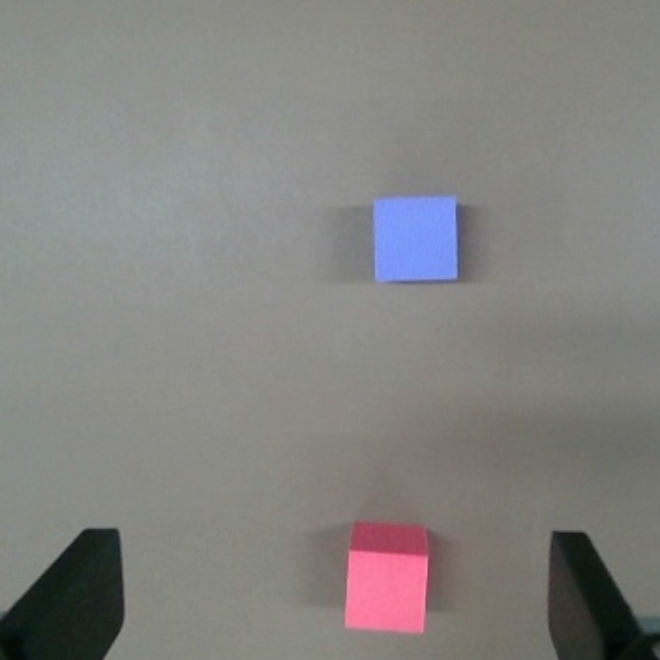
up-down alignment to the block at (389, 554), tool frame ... 16.6 cm down.
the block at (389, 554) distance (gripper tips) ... 41.0 cm.
